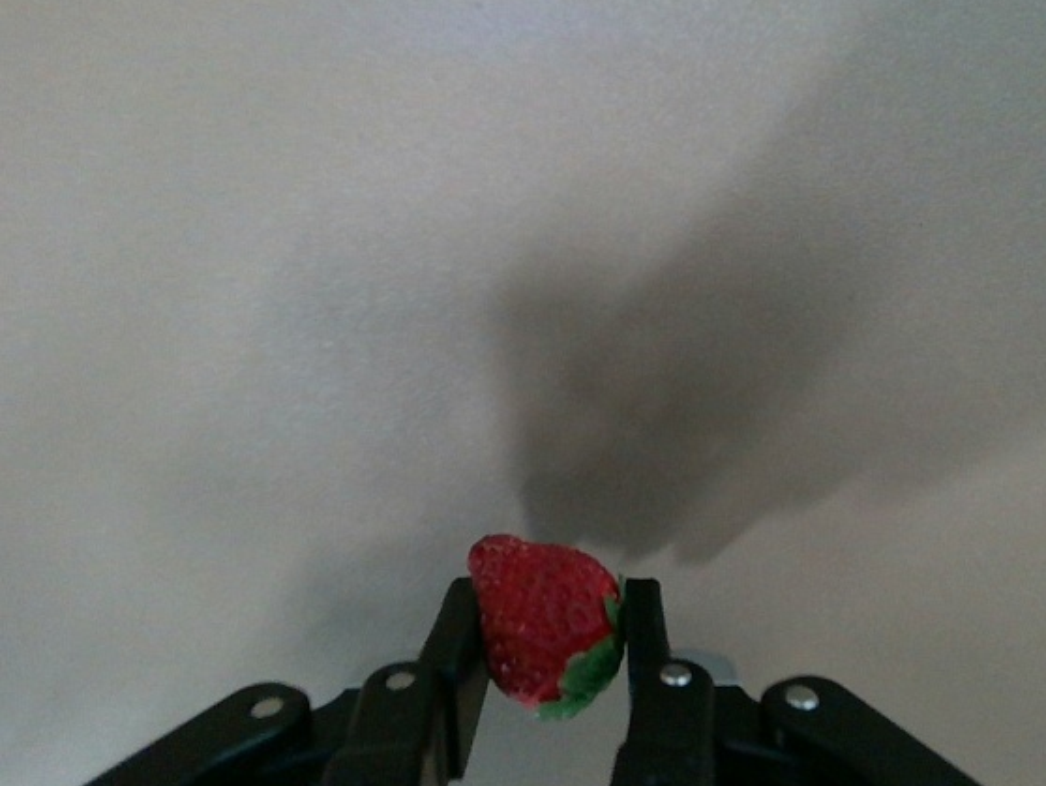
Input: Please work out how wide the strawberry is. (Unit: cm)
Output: 2.5 centimetres
